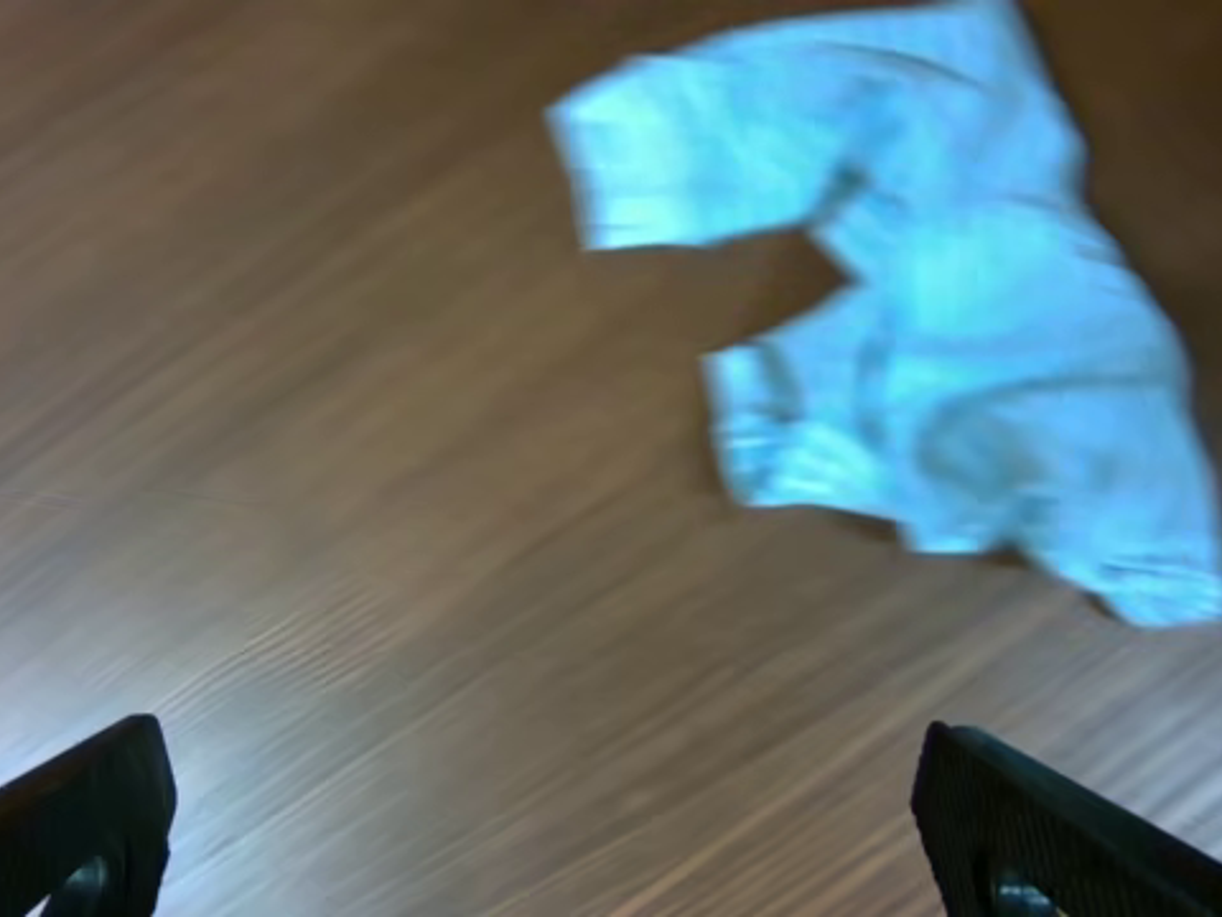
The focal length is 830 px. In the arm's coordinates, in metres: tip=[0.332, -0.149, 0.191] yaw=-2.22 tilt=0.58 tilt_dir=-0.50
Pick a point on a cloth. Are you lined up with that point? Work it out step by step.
Cloth: at (958, 406)
Going straight down, the gripper lands at: (619, 635)
Gap right in the image ≈ 0.111 m
Gap up in the image ≈ 0.075 m
Image right, in the arm's axes = (cos(yaw), sin(yaw)) = (cos(-2.22), sin(-2.22)) = (-0.605, -0.797)
Image up, in the arm's axes = (-sin(yaw), cos(yaw)) = (0.797, -0.605)
Move = gap right × image right + gap up × image up = 0.111 × (-0.605, -0.797) + 0.075 × (0.797, -0.605) = (-0.007, -0.134) m
Goal = tip + move = (0.332, -0.149) + (-0.007, -0.134) = (0.325, -0.283) m
Length of the move = √((-0.007)² + (-0.134)²) = 0.134 m
Lined up (within 0.02 m)? 0.134 ≥ 0.02, so no
